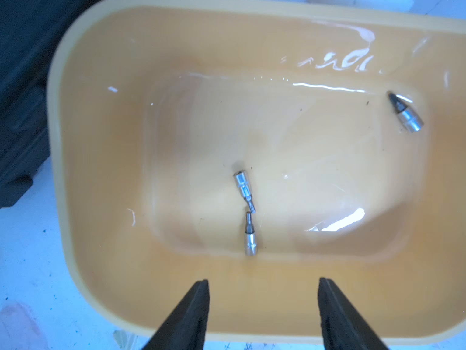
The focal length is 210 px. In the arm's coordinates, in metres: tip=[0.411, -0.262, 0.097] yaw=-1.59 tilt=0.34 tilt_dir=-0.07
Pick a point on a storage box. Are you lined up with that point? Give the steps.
Storage box: pixel (54, 102)
Spot straight below the gripper: (262, 226)
Offset right in the picture: about -0.098 m
Offset up in the picture: about 0.083 m
Picture right, in the arm's axes = (cos(yaw), sin(yaw)) = (cos(-1.59), sin(-1.59)) = (-0.019, -1.000)
Picture up, in the arm's axes = (-sin(yaw), cos(yaw)) = (1.000, -0.019)
Move = offset right * picture right + offset up * picture up = -0.098 * (-0.019, -1.000) + 0.083 * (1.000, -0.019) = (0.085, 0.096) m
Goal = tip + move = (0.411, -0.262) + (0.085, 0.096) = (0.496, -0.166) m
Length of the move = sqrt(0.085^2 + 0.096^2) = 0.128 m
Lined up (within 0.02 m)? 0.128 >= 0.02, so no
